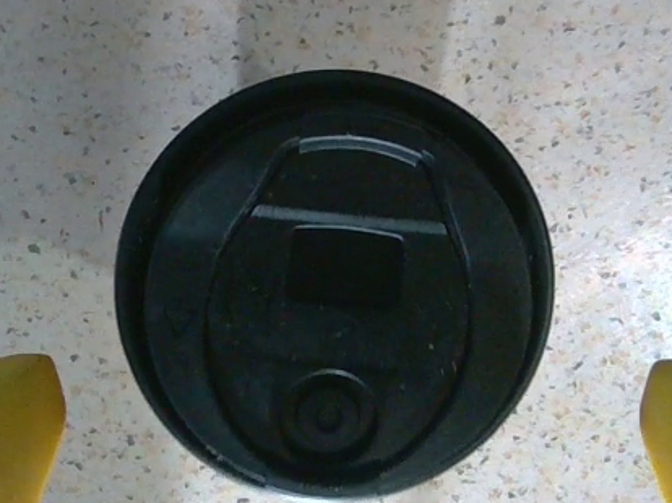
**Question:** Any idea how wide the black lid seen at 335,265 is?
A) 149 millimetres
B) 84 millimetres
**Answer:** B)

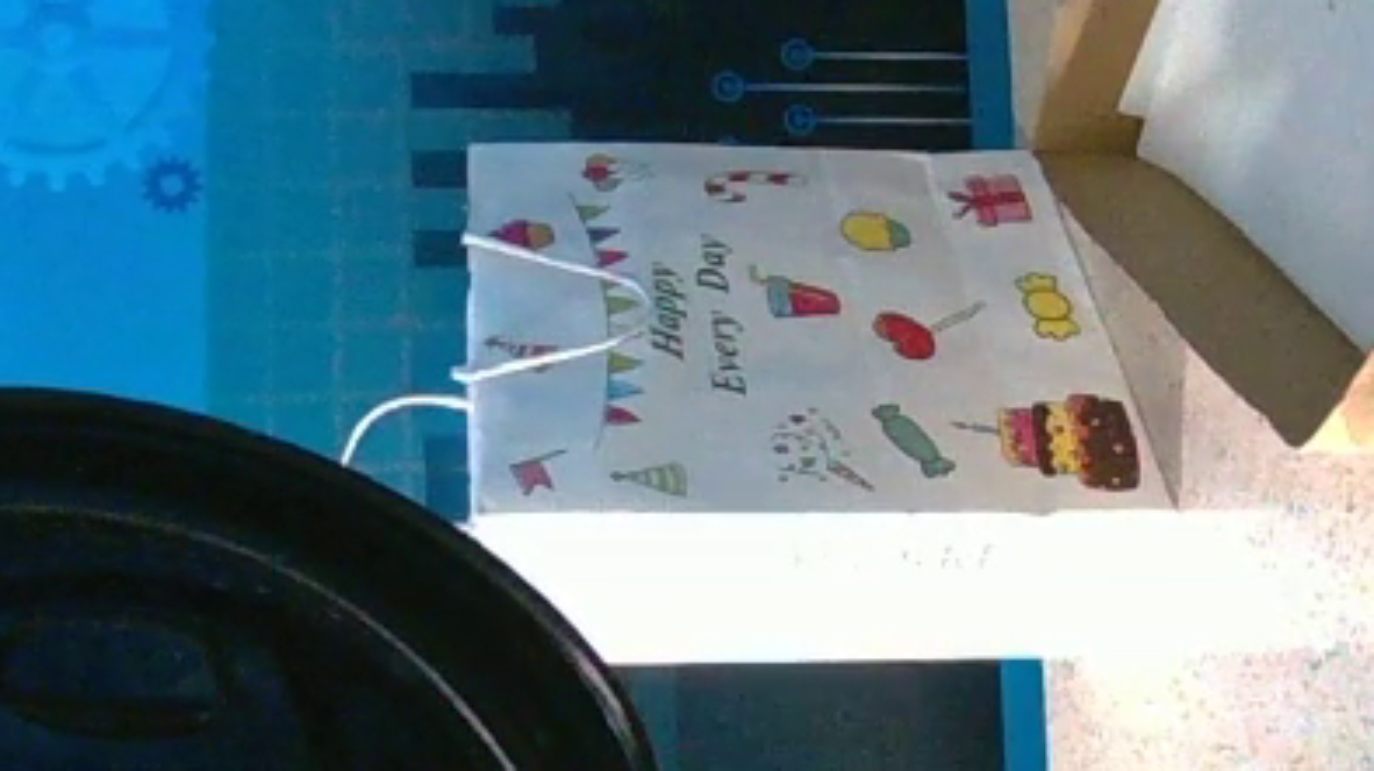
**Question:** Any idea how wide the white paper bag seen at 859,368 is?
A) 267 millimetres
B) 185 millimetres
**Answer:** A)

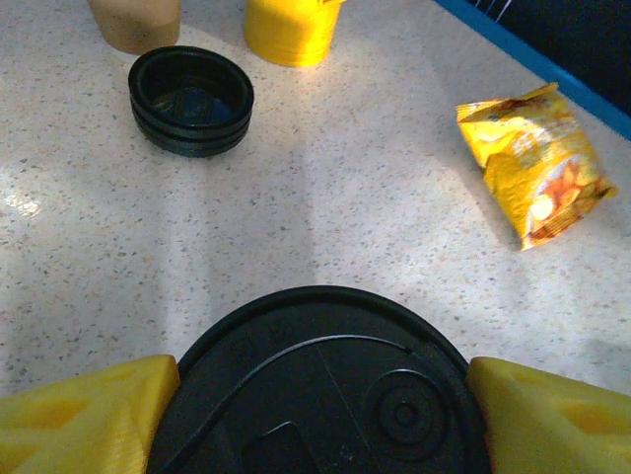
**Question:** Any idea how wide the chip bag seen at 535,155 is?
A) 97 millimetres
B) 65 millimetres
**Answer:** A)

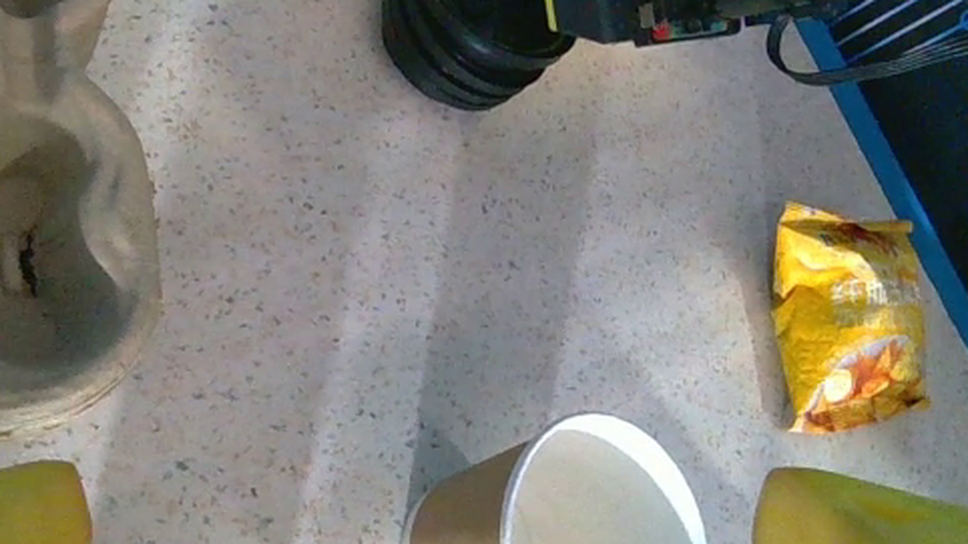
**Question:** Any idea how wide the yellow snack packet seen at 846,278 is?
A) 195 millimetres
B) 932 millimetres
C) 426 millimetres
D) 89 millimetres
**Answer:** D)

